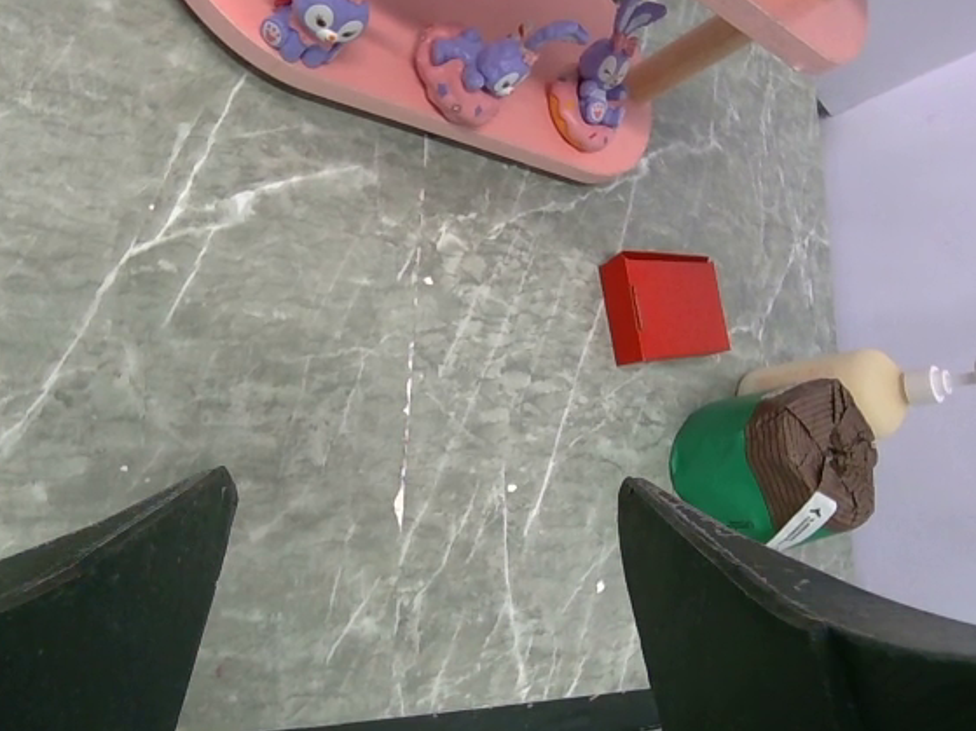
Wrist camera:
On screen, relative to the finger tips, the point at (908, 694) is lower.
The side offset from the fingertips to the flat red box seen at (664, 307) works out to 17 centimetres right.
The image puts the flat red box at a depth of 54 centimetres.
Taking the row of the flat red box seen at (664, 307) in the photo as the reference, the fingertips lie below it.
